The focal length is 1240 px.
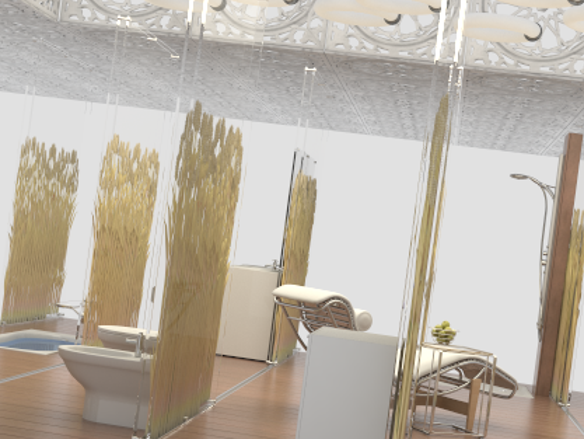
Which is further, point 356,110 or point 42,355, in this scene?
point 356,110

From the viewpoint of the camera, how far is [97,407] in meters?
6.60

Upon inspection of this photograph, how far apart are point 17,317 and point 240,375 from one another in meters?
2.76

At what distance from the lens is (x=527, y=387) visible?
1191cm

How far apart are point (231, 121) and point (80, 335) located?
2.93 metres

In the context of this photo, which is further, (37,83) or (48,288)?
(48,288)

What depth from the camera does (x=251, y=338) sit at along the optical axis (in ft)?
36.0

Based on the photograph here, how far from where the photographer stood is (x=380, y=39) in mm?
11039

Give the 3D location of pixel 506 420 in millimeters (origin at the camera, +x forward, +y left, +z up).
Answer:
(9109, -1568, -1468)

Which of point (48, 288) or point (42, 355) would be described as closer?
point (42, 355)

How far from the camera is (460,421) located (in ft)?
28.5

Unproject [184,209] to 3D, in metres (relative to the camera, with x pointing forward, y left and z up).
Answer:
(6.14, 0.53, 0.05)

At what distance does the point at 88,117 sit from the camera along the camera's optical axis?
42.2 feet

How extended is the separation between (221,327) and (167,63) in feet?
12.0

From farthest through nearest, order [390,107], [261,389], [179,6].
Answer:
[390,107] > [179,6] > [261,389]

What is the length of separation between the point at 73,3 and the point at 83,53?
6.57 feet

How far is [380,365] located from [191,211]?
172 cm

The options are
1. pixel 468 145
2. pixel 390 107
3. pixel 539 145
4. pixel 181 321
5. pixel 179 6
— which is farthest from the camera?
pixel 468 145

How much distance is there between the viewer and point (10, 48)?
13636mm

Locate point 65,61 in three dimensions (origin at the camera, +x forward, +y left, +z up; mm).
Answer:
(11880, 2175, 1515)

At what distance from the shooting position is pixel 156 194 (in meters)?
10.9

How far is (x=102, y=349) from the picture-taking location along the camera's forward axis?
6878 millimetres

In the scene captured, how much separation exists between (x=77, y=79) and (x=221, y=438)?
21.4 ft
